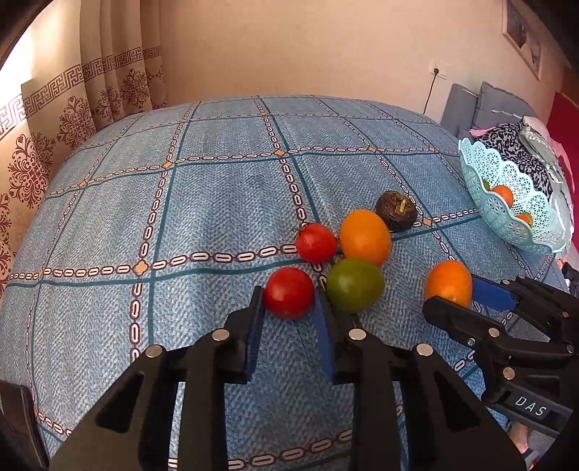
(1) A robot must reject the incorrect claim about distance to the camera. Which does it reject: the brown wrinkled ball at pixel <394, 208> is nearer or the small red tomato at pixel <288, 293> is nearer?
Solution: the brown wrinkled ball is nearer
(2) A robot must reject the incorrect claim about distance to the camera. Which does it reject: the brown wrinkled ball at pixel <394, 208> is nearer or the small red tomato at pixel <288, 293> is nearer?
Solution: the brown wrinkled ball is nearer
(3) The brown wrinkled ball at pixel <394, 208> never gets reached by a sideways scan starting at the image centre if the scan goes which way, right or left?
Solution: left
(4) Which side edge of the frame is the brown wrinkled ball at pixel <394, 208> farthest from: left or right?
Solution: left
